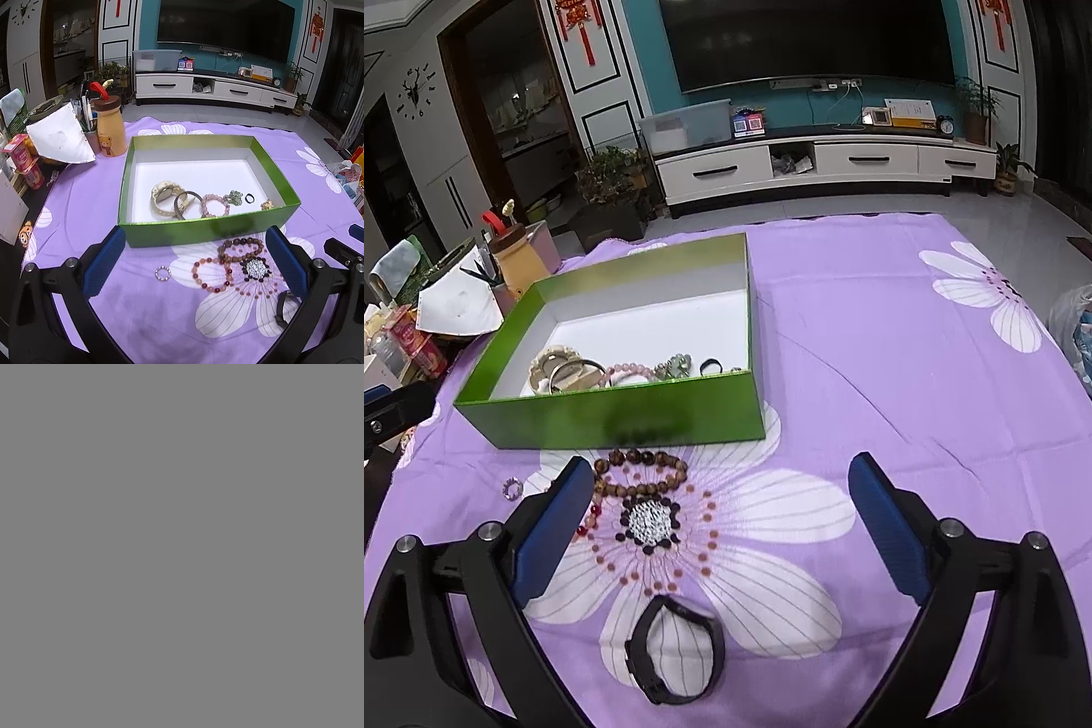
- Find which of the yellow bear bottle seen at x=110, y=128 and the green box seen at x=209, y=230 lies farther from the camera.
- That would be the yellow bear bottle.
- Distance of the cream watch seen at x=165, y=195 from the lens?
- Maybe 30.4 cm.
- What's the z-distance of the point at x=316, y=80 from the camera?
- Roughly 170.9 cm.
